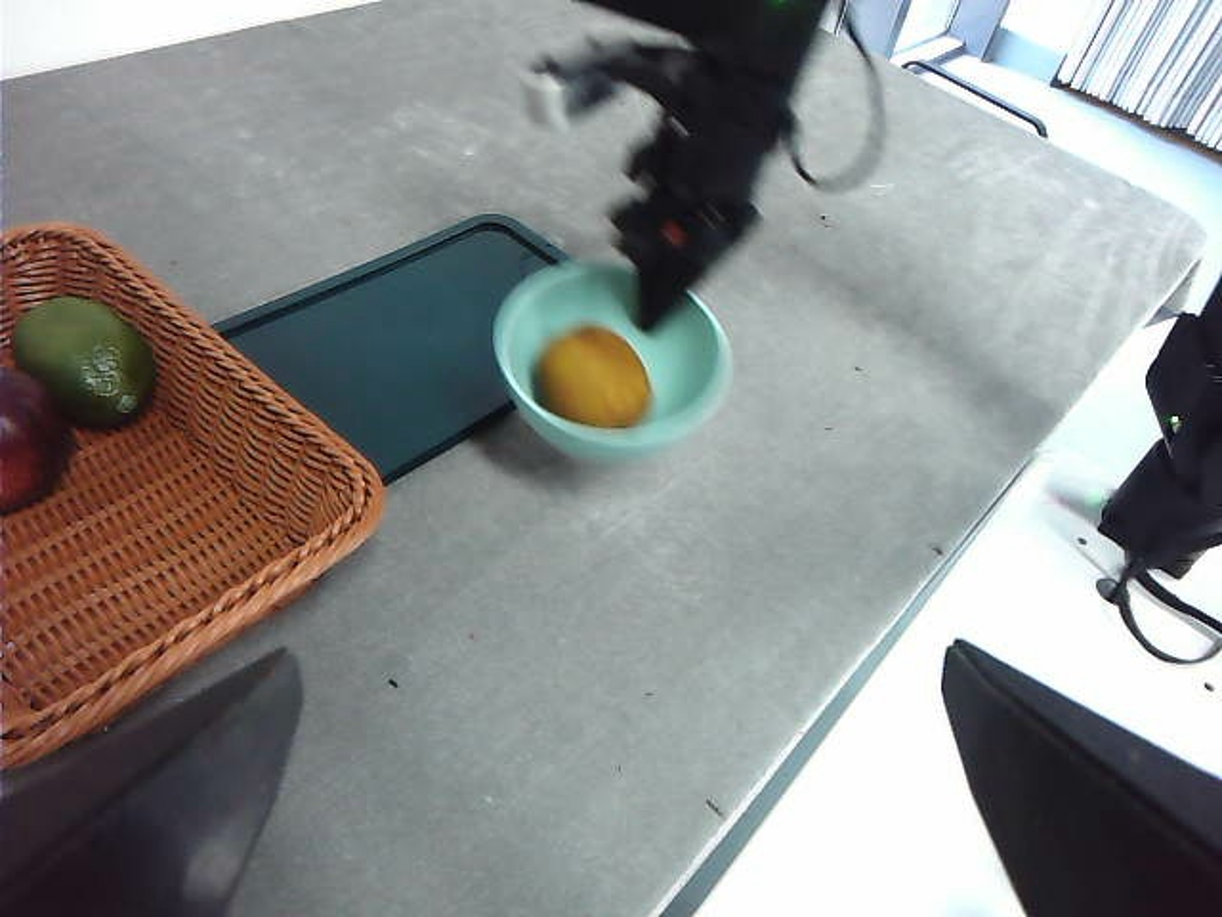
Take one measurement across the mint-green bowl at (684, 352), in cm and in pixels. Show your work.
Actual span ≈ 12.2 cm
Opposite edges: (576, 262), (652, 452)
Apparent span = √((652 - 576)² + (452 - 262)²) = 205 px
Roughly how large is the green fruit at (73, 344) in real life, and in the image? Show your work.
Actual span ≈ 7.3 cm
Opposite edges: (39, 306), (136, 412)
Apparent span = √((136 - 39)² + (412 - 306)²) = 144 px
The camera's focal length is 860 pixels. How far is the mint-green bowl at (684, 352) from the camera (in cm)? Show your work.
Depth = focal length · actual span / apparent span = 860 · 12.2 / 205 = 51.2 cm
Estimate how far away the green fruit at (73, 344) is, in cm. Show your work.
Depth = focal length · actual span / apparent span = 860 · 7.3 / 144 = 43.6 cm
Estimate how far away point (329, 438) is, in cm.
41.7
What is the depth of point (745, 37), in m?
0.38
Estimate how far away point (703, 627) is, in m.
0.46
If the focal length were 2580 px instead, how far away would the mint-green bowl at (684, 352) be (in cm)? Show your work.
Depth = focal length · actual span / apparent span = 2580 · 12.2 / 205 = 153.5 cm
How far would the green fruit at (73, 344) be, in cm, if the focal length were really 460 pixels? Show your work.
Depth = focal length · actual span / apparent span = 460 · 7.3 / 144 = 23.3 cm
